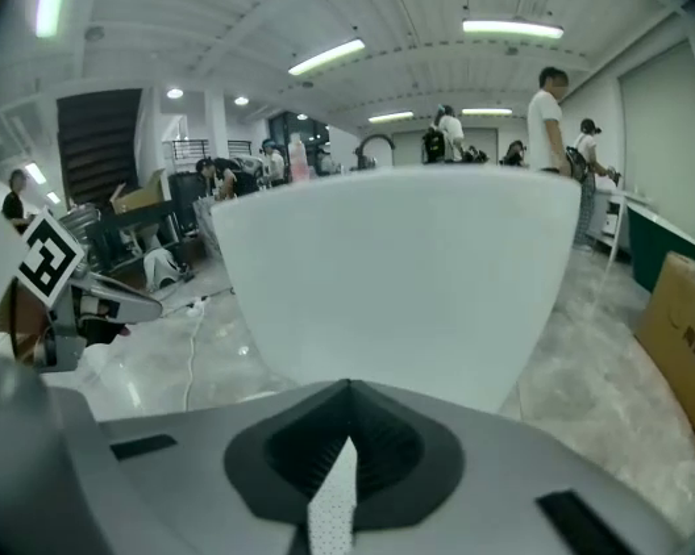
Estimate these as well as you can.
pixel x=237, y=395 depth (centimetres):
59.8
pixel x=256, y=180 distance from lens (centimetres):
208.5
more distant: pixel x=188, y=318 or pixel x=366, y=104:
pixel x=366, y=104
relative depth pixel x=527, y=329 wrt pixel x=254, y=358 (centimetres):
-57.3
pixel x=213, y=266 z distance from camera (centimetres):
213.4
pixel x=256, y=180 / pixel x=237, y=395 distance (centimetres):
224.9
